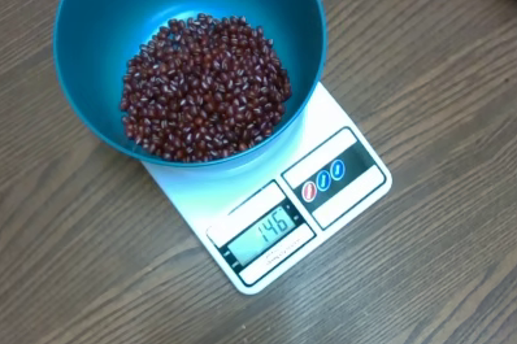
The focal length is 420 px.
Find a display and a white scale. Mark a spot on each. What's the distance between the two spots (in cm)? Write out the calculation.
Display: at (264, 233), depth ≈ 33.0 cm
White scale: at (264, 205), depth ≈ 32.9 cm
Difference across the image ≈ 2.1 cm
Depth difference = 33.0 - 32.9 = 0.1 cm
Straight-line distance = √(difference across the image² + depth difference²) = √(2.1² + 0.1²) = 2.1 cm
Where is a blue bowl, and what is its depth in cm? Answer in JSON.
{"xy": [105, 25], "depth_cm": 29.6}
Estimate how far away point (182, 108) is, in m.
0.30
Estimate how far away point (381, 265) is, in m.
0.34
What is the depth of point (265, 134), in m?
0.30
